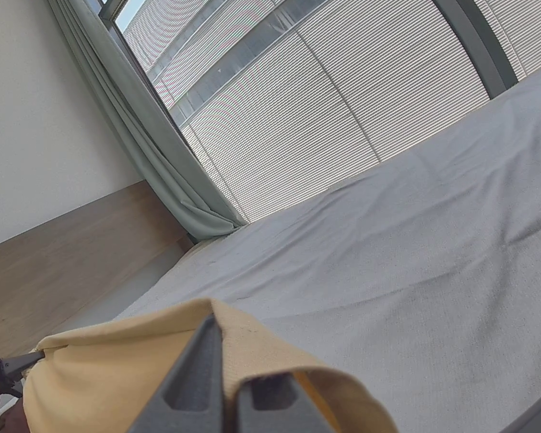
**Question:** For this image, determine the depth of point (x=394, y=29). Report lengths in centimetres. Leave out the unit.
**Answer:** 77.6

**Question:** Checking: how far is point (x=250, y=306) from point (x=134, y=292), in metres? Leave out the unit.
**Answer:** 0.790

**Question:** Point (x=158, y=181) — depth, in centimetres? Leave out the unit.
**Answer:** 117.6

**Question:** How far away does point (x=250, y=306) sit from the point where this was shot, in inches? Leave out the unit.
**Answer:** 19.2

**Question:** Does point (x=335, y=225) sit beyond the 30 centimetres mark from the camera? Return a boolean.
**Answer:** true

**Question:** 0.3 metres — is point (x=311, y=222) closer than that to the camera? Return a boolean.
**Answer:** false

